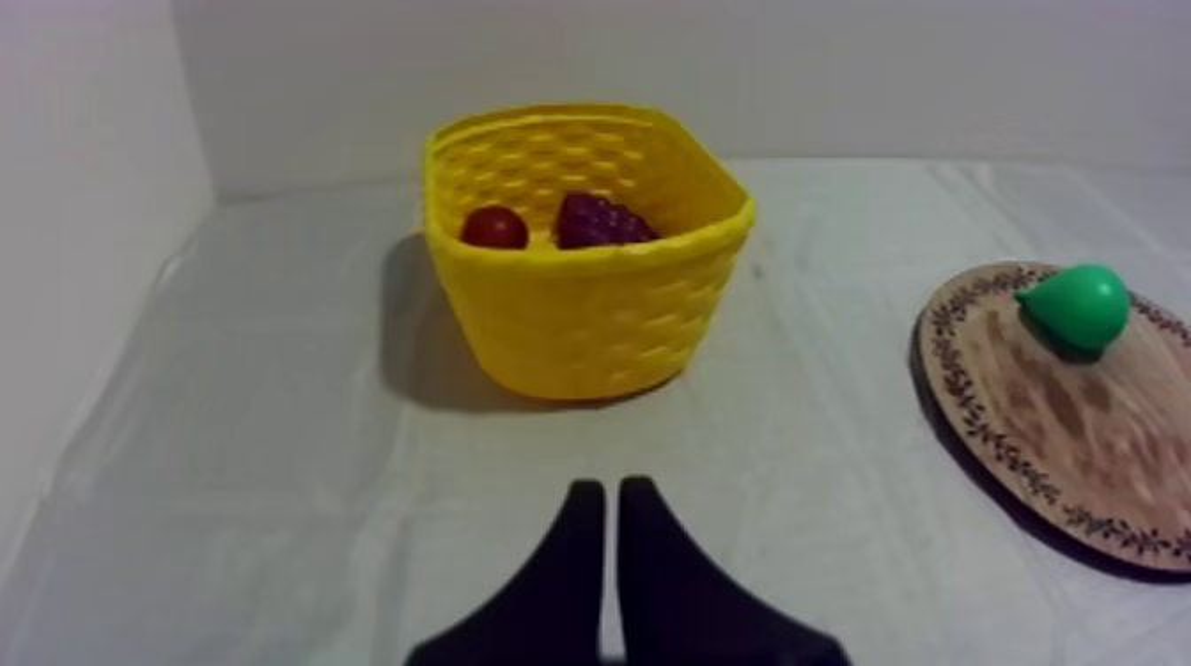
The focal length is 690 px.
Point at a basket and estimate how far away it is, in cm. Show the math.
Pixel: (583, 303)
Endpoints: (429, 253), (738, 253)
Apparent span = 738 - 429 = 309 px
Actual span: about 16.5 cm
Distance from the camera = focal length * actual span / apparent span = 690 * 16.5 / 309 = 36.8 cm
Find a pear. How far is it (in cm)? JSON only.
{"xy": [1076, 305], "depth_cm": 39.9}
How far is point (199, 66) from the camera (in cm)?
58.0
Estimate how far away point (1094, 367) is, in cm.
38.9
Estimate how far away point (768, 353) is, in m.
0.430
